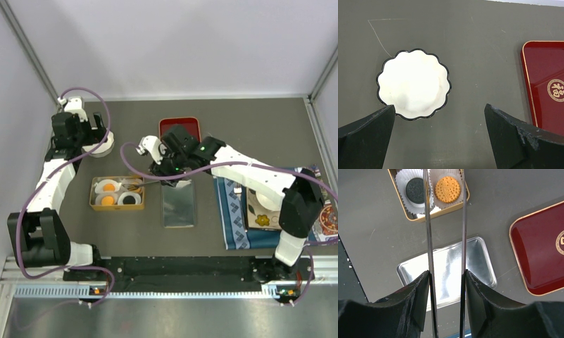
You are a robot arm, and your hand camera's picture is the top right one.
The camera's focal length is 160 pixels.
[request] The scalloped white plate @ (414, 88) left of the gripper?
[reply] yes
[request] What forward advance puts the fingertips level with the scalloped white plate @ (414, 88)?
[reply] 0.127 m
